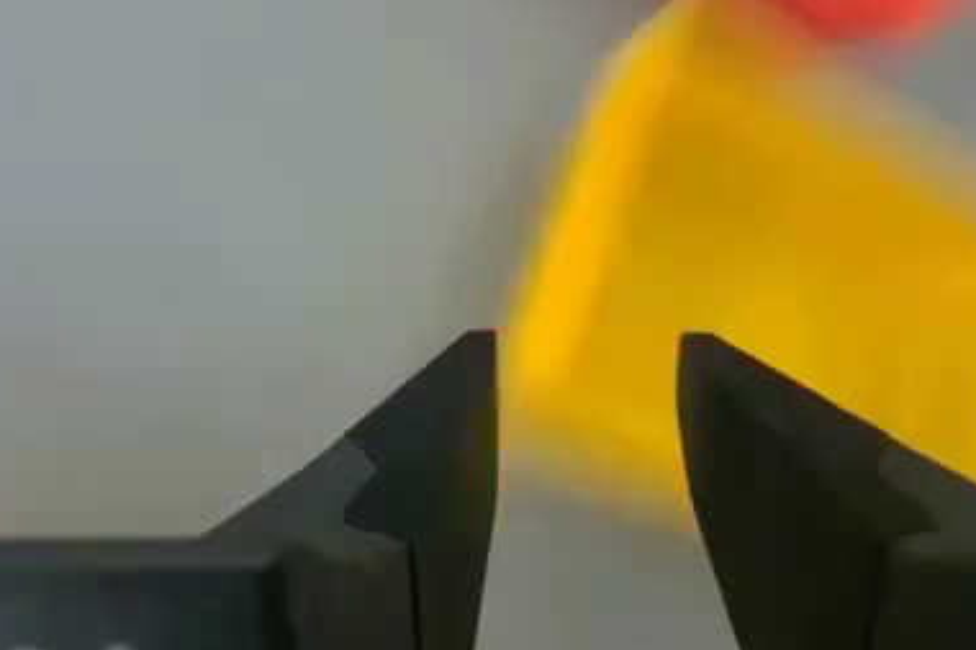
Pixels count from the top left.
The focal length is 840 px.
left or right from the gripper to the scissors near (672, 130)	Not in view
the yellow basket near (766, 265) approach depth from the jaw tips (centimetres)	15.6
